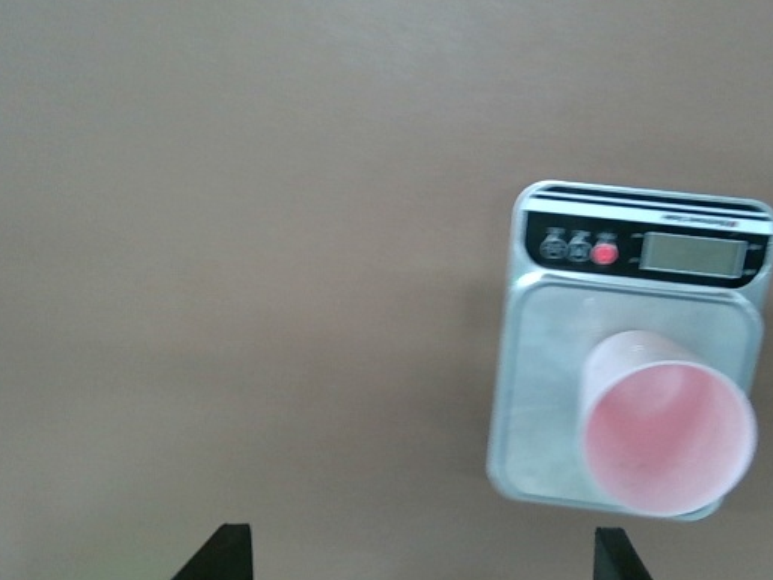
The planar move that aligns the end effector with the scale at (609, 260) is 9.3 cm right and 8.1 cm up.
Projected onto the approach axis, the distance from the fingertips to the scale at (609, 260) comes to 17.0 cm.
